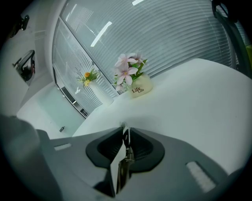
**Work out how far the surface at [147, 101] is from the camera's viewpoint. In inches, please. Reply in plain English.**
In this image, the depth of the surface at [147, 101] is roughly 8.2 in.

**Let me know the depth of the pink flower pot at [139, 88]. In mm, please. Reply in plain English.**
The depth of the pink flower pot at [139, 88] is 250 mm.

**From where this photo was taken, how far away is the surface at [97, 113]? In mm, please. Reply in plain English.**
In camera coordinates, the surface at [97, 113] has a depth of 522 mm.

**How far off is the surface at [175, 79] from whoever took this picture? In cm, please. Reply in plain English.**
The surface at [175, 79] has a depth from the camera of 18.9 cm.

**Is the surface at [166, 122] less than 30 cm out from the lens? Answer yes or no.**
yes

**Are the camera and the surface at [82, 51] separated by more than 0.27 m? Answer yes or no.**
yes

